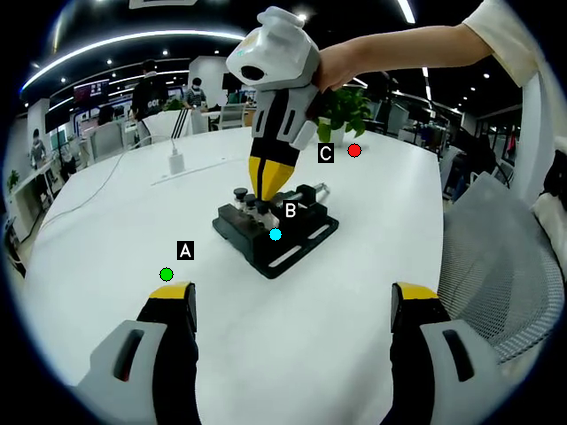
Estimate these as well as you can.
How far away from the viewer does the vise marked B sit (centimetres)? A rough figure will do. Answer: 22 cm.
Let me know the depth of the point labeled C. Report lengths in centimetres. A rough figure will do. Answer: 82 cm.
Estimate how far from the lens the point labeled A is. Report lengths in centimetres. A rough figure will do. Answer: 18 cm.
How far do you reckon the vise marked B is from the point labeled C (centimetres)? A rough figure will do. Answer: 74 cm.
